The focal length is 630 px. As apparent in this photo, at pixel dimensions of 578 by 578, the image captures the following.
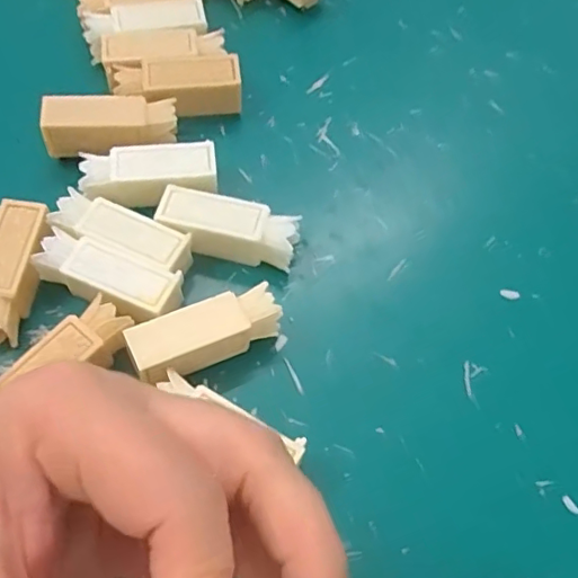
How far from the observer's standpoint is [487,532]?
22.8cm

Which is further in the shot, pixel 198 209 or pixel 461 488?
pixel 198 209

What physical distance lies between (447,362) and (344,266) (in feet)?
0.206

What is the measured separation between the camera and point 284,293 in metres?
0.276

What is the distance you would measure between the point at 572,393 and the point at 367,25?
0.227 m

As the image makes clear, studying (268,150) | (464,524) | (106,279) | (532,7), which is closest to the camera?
(464,524)

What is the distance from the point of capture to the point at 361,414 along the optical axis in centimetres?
25.1

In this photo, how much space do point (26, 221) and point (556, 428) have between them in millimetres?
235

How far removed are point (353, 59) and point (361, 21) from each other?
3.0cm

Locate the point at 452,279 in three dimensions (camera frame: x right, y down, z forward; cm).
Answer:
(7.2, -0.2, 28.8)

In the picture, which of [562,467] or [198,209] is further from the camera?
[198,209]

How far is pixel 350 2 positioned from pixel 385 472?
273mm

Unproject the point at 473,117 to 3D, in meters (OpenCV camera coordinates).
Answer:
(0.091, -0.082, 0.338)

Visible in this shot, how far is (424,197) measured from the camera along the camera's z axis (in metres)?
0.312

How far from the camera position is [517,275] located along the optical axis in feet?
0.952

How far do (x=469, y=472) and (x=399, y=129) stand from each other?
0.580ft

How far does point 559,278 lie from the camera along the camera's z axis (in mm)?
291

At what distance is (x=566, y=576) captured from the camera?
8.69 inches

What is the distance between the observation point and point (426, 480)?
23.8cm

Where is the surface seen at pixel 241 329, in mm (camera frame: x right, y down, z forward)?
(-19, 17, 243)

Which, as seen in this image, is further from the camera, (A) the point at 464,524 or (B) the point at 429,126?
(B) the point at 429,126

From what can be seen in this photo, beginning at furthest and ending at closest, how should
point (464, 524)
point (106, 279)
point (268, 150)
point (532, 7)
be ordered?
point (532, 7) > point (268, 150) > point (106, 279) > point (464, 524)

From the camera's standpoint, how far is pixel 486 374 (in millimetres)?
262
